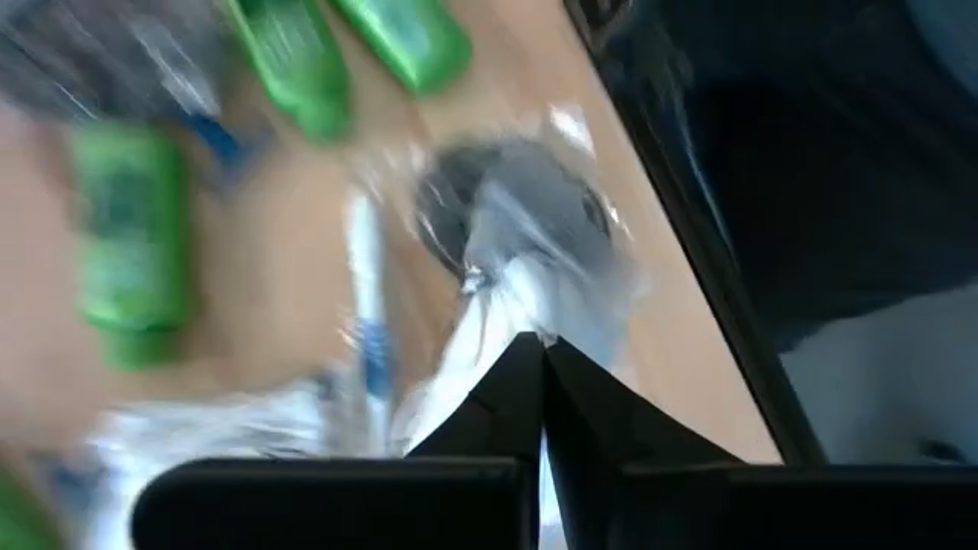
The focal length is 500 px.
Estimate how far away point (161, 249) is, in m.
0.193
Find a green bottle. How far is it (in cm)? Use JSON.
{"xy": [133, 200], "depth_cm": 18.8}
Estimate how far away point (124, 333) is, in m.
0.187
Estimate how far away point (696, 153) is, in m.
0.249
